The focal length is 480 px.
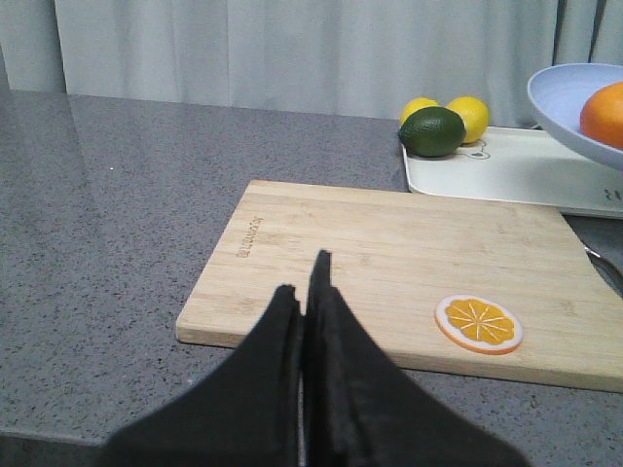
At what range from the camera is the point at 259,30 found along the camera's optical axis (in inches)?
30.09

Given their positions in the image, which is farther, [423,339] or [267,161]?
[267,161]

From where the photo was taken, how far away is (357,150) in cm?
67.6

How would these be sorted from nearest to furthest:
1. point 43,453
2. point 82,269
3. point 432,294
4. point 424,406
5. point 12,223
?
point 424,406 < point 43,453 < point 432,294 < point 82,269 < point 12,223

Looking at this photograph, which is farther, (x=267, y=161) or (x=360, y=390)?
(x=267, y=161)

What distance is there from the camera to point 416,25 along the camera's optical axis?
0.741 m

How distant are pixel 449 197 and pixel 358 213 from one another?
112 millimetres

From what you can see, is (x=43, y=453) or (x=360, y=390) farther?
(x=43, y=453)

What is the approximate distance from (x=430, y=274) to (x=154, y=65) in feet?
2.069

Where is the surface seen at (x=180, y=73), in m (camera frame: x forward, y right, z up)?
(0.812, -0.223, 0.234)

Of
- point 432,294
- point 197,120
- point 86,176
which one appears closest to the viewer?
point 432,294

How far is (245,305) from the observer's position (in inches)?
13.56

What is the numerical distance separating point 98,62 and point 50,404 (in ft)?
2.235

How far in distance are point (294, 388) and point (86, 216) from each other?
44.8cm

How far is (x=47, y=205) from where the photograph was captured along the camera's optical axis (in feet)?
1.623

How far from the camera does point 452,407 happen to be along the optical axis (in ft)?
0.967

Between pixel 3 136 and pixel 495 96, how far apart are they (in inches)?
29.04

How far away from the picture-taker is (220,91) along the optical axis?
821mm

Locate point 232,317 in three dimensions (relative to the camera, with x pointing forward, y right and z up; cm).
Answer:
(33.4, -5.6, -7.4)

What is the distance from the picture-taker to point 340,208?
0.481 metres

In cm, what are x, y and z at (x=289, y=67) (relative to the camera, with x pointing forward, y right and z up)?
(79.0, -3.8, 23.8)

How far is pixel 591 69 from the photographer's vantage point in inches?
21.47

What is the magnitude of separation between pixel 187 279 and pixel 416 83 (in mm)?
545
